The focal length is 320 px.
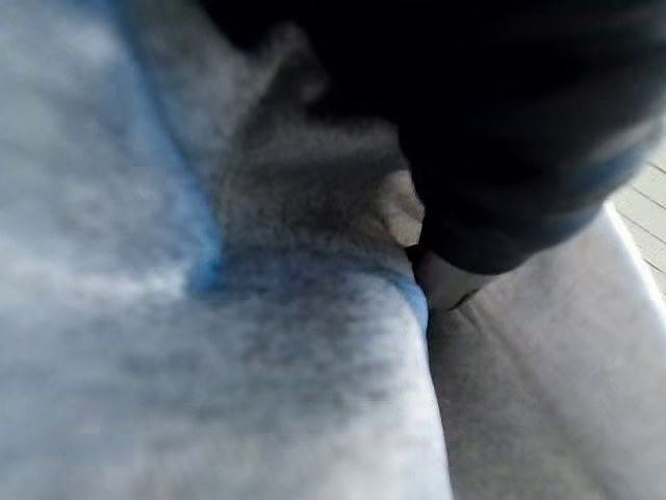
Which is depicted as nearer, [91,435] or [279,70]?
[91,435]

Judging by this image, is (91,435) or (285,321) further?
(285,321)

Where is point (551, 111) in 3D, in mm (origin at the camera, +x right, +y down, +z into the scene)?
(40, -30, 61)

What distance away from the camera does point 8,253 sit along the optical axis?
2.43 inches

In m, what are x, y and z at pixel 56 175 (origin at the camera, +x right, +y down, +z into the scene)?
(-0.063, -0.021, 0.073)

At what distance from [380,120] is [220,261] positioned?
5.7cm

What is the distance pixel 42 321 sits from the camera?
6.3 centimetres

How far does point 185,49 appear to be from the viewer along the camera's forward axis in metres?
0.086

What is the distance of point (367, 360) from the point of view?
0.054 metres

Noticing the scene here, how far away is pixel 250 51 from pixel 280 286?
6.5 cm

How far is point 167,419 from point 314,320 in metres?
0.038

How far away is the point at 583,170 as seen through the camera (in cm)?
7.0

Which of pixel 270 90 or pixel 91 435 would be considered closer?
pixel 91 435

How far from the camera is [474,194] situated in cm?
6.8

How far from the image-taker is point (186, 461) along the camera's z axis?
59mm

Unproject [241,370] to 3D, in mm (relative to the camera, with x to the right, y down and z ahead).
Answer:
(-22, 23, 75)

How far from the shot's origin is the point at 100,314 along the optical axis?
7.1 cm

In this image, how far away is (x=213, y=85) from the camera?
93 millimetres

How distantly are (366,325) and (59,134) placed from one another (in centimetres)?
8.2

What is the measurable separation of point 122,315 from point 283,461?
4.8 centimetres

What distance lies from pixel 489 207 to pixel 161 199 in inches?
3.22
